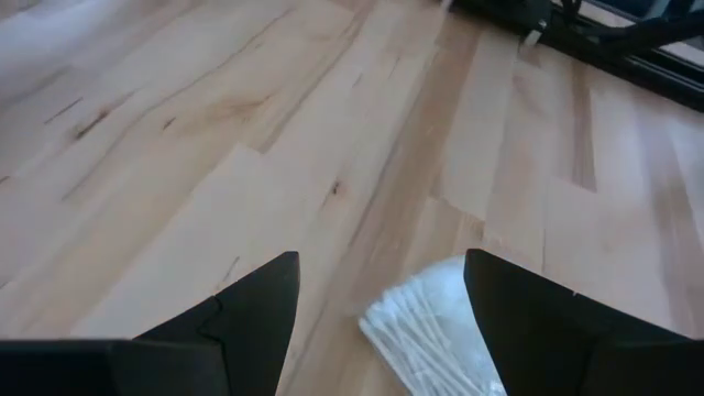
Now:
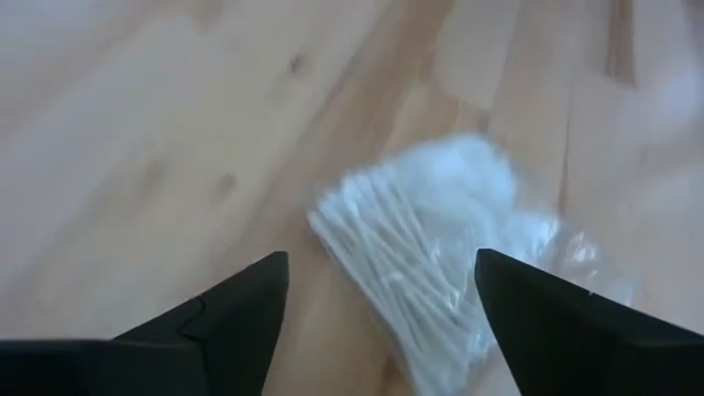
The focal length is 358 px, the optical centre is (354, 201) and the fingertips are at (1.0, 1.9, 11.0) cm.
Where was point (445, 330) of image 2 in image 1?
out of view
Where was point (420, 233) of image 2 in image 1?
[441, 336]
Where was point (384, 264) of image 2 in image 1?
[416, 360]
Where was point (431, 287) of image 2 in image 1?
[452, 378]
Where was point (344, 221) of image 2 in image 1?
[386, 326]
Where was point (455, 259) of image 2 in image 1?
[468, 356]
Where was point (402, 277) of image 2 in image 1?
[430, 371]
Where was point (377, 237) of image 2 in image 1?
[410, 339]
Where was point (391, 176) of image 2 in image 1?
[417, 290]
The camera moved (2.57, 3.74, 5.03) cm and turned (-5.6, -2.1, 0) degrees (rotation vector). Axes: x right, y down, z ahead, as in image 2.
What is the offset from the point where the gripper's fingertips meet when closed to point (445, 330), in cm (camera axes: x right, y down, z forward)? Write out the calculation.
In image 1: out of view, so can't triangulate
Estimated depth ≈ 11.9 cm
Right of the camera = (x − centre x) × depth ÷ focal length = (445 − 354) × 11.9 ÷ 358 = 3.0 cm
Down from the camera = (y − centre y) × depth ÷ focal length = (330 − 201) × 11.9 ÷ 358 = 4.3 cm
From the fingertips = (right, down, depth) − fingertips = (3.0, 4.3, 11.9) − (1.0, 1.9, 11.0) = (2.0, 2.4, 0.9) cm
Between the fingers? no
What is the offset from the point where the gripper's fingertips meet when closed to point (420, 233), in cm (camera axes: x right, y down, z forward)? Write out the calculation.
In image 1: (441, 336)
Lens distortion: small
Without the rotation = (441, 336) rotated by (5.6, 2.1, 0) degrees = (452, 298)
Disparity in y = 298 − 233 = 65 px
Pixels from centre = 298 − 201 = 97 px
Depth = (focal length × move down − pixels from centre × move ahead) ÷ disparity = (358 × 3.74 − 97 × 5.03) ÷ 65 = (1338.92 − 487.91) ÷ 65 = 851.01 ÷ 65 = 13.1 cm
Right of the camera = (x − centre x) × depth ÷ focal length = (420 − 354) × 13.1 ÷ 358 = 2.4 cm
Down from the camera = (y − centre y) × depth ÷ focal length = (233 − 201) × 13.1 ÷ 358 = 1.2 cm
From the fingertips = (right, down, depth) − fingertips = (2.4, 1.2, 13.1) − (1.0, 1.9, 11.0) = (1.4, -0.7, 2.1) cm
Between the fingers? no
